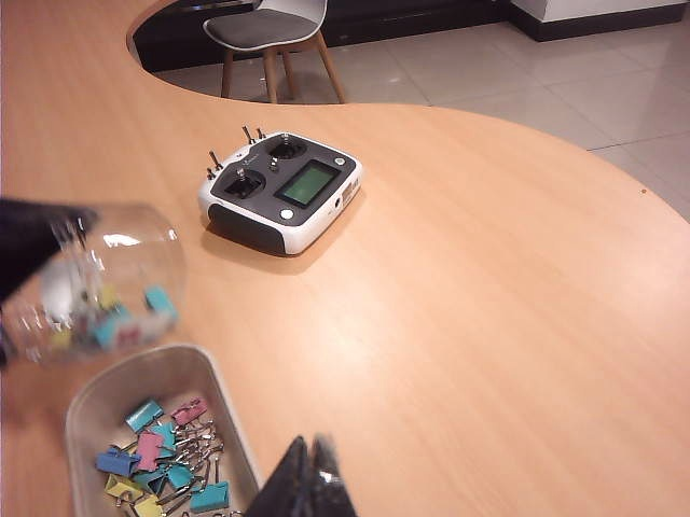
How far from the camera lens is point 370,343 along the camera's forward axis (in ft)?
1.523

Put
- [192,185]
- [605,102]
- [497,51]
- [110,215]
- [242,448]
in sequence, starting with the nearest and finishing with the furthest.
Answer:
[110,215] < [242,448] < [192,185] < [605,102] < [497,51]

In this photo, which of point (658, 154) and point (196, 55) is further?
point (196, 55)

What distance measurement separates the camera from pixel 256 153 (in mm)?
616

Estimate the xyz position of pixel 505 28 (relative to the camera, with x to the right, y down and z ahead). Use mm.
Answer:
(1044, -1552, 3344)

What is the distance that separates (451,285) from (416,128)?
33.9 centimetres

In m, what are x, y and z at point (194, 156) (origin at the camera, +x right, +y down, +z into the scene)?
(-0.233, -0.150, 0.733)

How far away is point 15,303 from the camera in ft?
0.889

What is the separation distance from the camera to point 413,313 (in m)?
0.488

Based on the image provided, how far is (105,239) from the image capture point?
0.306m

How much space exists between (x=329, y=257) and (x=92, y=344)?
30.6 cm

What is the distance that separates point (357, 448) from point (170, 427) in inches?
5.89

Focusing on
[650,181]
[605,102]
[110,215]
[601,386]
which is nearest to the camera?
[110,215]

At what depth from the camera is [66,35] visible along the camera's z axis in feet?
3.849

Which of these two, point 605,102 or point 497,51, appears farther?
point 497,51

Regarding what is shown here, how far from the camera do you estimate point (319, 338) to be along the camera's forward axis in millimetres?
472

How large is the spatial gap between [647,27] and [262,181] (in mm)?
3633

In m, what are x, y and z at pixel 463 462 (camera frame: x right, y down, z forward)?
(0.086, 0.158, 0.377)

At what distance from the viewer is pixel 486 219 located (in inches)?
23.28

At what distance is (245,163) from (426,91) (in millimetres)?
2340

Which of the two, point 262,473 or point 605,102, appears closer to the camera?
point 262,473

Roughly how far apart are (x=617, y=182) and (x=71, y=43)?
116.7 cm

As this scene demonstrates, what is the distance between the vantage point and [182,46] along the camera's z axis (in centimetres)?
305.1
